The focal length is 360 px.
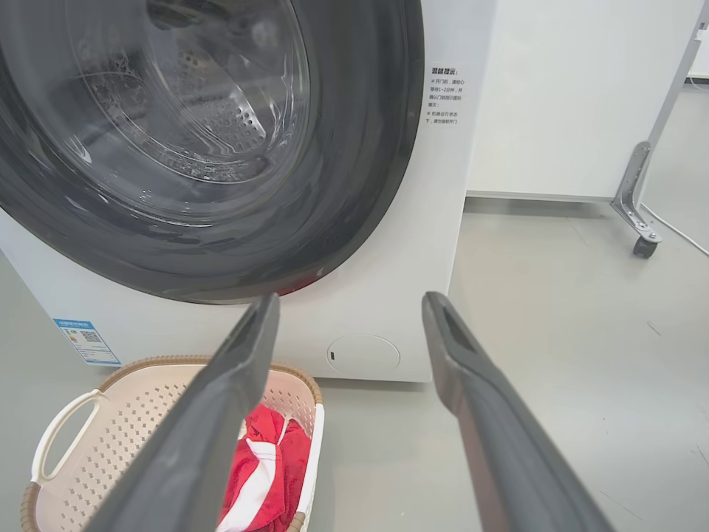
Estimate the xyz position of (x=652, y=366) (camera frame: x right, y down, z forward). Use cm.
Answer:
(53.5, 18.0, 61.5)

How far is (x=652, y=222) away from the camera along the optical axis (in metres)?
1.023

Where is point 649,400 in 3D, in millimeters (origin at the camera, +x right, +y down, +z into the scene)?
(485, 220, 558)

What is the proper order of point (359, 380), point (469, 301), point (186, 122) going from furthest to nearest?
1. point (469, 301)
2. point (359, 380)
3. point (186, 122)

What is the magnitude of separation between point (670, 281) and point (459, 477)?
72.7 cm

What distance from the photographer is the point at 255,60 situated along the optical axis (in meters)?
0.367

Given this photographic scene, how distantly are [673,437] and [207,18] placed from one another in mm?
801

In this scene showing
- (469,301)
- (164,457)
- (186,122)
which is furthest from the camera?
(469,301)

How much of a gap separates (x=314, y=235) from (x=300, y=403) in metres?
0.221

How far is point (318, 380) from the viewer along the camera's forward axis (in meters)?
0.616

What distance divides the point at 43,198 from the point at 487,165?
35.16 inches

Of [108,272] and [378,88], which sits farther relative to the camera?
[108,272]

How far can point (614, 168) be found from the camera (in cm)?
93.0

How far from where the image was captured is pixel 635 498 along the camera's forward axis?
43.7 cm

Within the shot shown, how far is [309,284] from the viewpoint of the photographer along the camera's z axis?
44.7 cm

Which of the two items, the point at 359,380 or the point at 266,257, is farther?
the point at 359,380

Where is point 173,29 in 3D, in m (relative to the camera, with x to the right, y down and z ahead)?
(-0.173, -0.226, 0.362)

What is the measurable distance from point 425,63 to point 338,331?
0.340 meters

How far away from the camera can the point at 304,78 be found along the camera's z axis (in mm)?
348

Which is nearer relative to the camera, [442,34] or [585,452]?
[442,34]

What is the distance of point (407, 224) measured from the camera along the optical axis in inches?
16.39

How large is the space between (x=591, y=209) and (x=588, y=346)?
636 millimetres

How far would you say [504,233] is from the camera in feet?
3.319
